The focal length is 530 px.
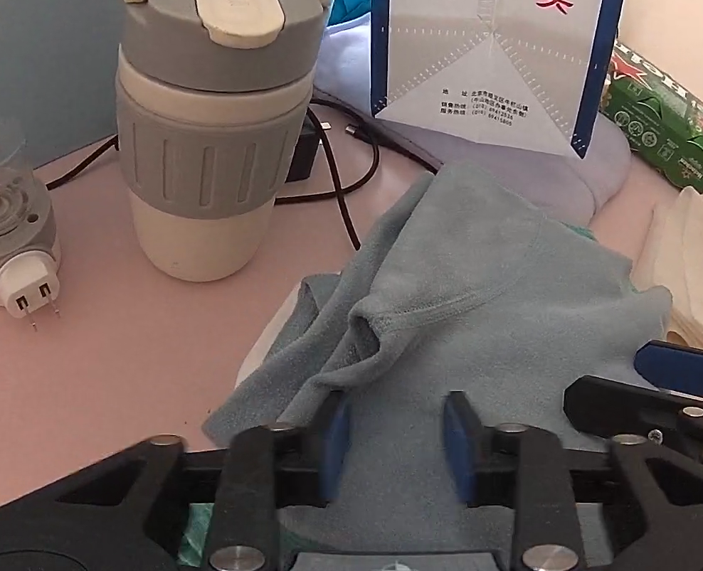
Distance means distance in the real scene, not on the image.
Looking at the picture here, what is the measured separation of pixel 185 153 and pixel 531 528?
170 millimetres

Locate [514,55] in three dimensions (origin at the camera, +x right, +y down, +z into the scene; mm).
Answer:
(97, -140, 291)

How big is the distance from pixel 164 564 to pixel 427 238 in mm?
162

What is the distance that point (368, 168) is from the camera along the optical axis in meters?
0.357

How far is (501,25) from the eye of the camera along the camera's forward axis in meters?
0.281

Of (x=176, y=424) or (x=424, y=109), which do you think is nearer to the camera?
(x=176, y=424)

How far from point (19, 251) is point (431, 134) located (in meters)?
0.275

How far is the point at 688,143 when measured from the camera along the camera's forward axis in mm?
452

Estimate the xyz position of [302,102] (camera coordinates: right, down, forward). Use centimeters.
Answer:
(-2.0, -7.1, 19.9)

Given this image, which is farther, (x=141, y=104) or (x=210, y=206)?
(x=210, y=206)

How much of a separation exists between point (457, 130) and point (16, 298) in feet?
0.939

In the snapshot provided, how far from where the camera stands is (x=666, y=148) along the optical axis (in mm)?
468

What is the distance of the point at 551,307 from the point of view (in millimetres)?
197

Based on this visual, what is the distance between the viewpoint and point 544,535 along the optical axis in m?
0.063

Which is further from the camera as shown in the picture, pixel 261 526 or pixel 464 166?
pixel 464 166

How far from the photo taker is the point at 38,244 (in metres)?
0.212

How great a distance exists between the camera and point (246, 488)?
8.0 centimetres

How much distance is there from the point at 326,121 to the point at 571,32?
0.185 meters

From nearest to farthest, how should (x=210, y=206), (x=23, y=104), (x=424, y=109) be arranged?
(x=210, y=206) → (x=23, y=104) → (x=424, y=109)

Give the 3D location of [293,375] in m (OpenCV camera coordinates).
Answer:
(-0.018, 0.027, 0.160)

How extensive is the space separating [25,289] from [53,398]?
5.0 cm

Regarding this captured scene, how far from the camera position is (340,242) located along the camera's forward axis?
12.20 inches

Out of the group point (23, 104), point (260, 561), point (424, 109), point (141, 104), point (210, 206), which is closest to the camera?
point (260, 561)
